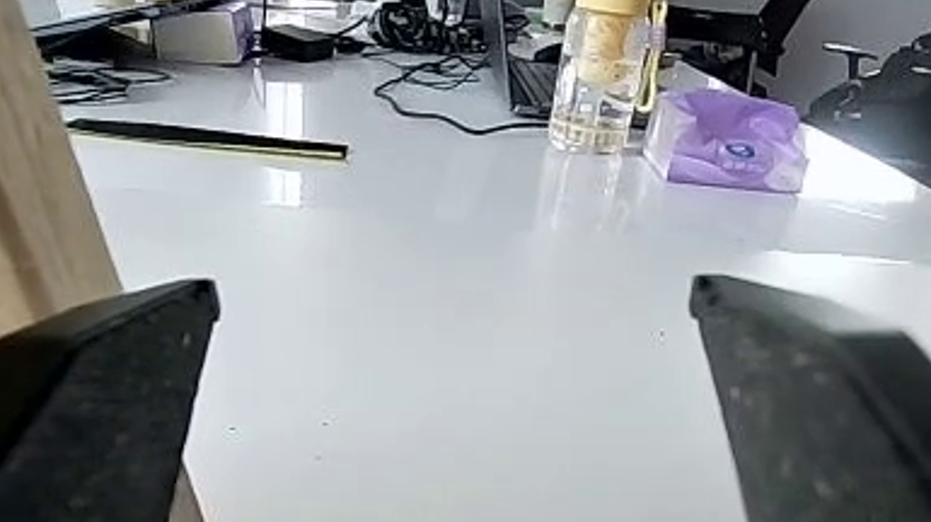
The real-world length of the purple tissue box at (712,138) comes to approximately 0.130 m.
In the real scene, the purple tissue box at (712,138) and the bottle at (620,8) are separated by 0.139 m, point to point.
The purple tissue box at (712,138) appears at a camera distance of 0.624 m.
